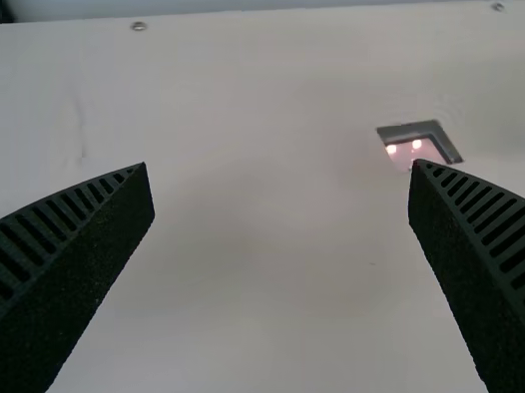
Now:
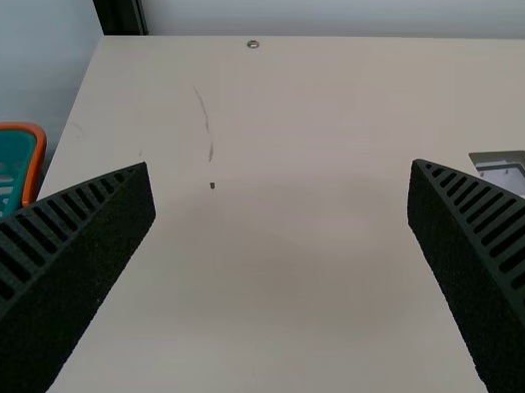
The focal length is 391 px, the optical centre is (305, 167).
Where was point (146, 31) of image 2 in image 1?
[9, 18]
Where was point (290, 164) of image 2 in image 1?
[177, 159]
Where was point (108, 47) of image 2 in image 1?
out of view
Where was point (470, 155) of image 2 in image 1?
[378, 129]
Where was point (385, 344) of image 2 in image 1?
[281, 355]
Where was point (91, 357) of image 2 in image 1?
out of view
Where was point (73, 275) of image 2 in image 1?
on the gripper
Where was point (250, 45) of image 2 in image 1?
[134, 27]
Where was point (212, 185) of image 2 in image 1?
hidden
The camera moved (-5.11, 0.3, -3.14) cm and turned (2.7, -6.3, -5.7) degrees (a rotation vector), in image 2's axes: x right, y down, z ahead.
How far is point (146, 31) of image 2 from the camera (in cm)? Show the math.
Match in image 1: (9, 18)
Lens distortion: small
With the camera's turn undone = (9, 18) rotated by (-2.7, 6.3, 5.7) degrees = (89, 24)
Shift in x = 89 − 146 = -57 px
Pixels from centre = 89 − 305 = -216 px
Depth = (focal length × move right − pixels from centre × move ahead) / shift = (391 × (-5.11) − (-216) × (-3.14)) / (-57) = (-1998.01 − 678.24) / (-57) = -2676.25 / (-57) = 47.0 cm
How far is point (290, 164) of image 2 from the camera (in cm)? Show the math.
Match in image 1: (177, 159)
Lens distortion: small
With the camera's turn undone = (177, 159) rotated by (-2.7, 6.3, 5.7) degrees = (224, 167)
Shift in x = 224 − 290 = -66 px
Pixels from centre = 224 − 305 = -81 px
Depth = (focal length × move right − pixels from centre × move ahead) / shift = (391 × (-5.11) − (-81) × (-3.14)) / (-66) = (-1998.01 − 254.34) / (-66) = -2252.35 / (-66) = 34.1 cm
